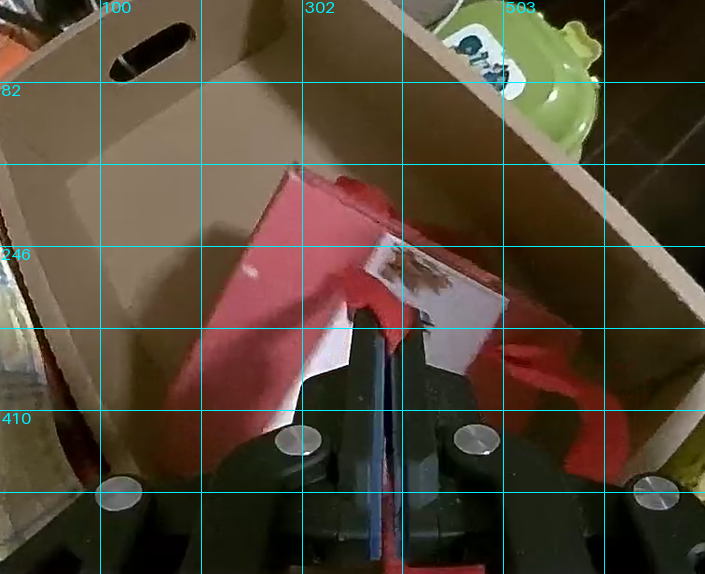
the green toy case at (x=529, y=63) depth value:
50.7 centimetres
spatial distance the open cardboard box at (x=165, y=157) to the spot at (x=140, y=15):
10.8 centimetres
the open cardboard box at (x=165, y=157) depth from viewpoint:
40.1 centimetres
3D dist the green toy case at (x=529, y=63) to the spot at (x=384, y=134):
22.6 centimetres
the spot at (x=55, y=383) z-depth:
22.3 centimetres
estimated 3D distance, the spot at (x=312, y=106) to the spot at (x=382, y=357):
32.7 centimetres
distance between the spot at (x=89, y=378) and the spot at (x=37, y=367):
3.9 centimetres
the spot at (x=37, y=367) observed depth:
19.3 centimetres
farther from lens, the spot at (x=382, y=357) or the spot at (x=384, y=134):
The spot at (x=384, y=134)
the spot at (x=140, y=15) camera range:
33.0 centimetres
